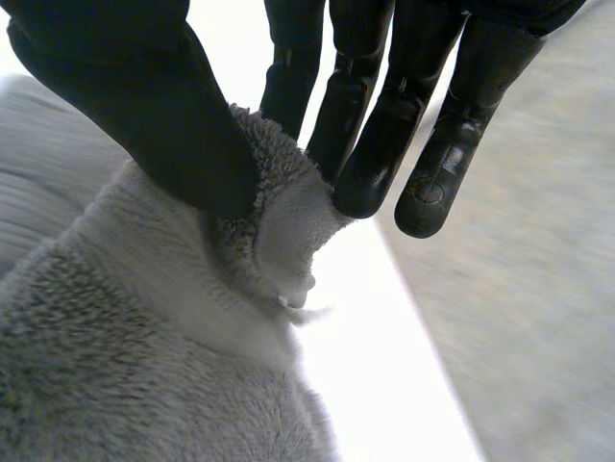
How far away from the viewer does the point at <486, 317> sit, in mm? roughly 590 mm
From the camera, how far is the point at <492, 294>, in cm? roughly 59.9 cm
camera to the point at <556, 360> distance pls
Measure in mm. roughly 513 mm
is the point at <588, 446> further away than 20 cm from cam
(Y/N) Y
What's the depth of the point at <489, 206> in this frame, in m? roughly 0.666 m
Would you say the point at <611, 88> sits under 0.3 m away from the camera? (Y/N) N
